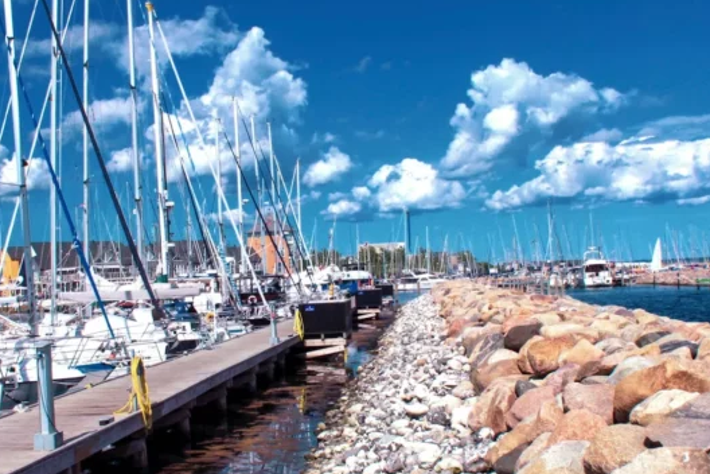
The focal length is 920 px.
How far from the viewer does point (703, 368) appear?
11248 mm

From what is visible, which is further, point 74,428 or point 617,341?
point 617,341

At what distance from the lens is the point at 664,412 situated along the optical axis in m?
9.54

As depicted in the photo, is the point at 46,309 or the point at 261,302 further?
the point at 261,302

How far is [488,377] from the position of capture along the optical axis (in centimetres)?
1648

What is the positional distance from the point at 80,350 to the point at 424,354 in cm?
1115

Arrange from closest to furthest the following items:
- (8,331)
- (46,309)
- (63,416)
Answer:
(63,416) → (8,331) → (46,309)

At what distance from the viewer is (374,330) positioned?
50.2m

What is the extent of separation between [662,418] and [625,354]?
4401mm

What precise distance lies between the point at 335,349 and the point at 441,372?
13499mm

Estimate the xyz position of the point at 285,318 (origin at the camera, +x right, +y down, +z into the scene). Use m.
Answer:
(-3.16, 3.71, 41.69)

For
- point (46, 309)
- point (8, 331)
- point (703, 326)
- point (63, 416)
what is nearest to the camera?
point (63, 416)

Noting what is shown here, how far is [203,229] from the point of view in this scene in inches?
1454

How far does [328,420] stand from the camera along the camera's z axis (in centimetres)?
2092

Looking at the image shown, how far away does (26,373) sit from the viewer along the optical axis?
1763 centimetres

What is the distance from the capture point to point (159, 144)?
34803 mm

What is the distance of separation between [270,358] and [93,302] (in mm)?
6146

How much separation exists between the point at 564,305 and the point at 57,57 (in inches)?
835

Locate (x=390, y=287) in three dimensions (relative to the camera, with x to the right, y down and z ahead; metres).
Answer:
(3.03, 4.33, 78.62)

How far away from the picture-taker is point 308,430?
1999 cm

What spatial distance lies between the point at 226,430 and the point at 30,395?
4.74m

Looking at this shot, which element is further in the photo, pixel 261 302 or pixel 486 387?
pixel 261 302

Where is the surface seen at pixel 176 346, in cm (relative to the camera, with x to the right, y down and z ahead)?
(-517, 318, 2649)
